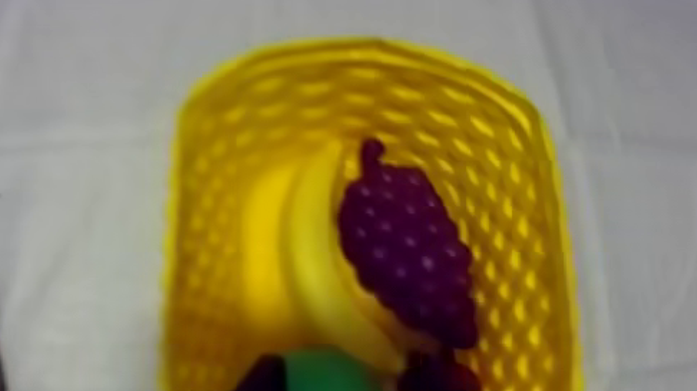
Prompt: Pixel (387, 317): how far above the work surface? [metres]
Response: ~0.025 m

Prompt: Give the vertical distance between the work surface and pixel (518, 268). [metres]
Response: ~0.056 m

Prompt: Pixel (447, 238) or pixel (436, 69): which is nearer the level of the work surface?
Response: Pixel (447, 238)

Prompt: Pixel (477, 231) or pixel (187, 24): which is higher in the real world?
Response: Pixel (477, 231)

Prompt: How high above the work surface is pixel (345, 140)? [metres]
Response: ~0.025 m

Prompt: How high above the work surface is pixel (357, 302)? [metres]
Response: ~0.025 m

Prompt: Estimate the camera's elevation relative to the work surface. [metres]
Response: ~0.321 m

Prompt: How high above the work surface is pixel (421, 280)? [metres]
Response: ~0.043 m

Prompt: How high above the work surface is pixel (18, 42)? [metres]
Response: ~0.000 m

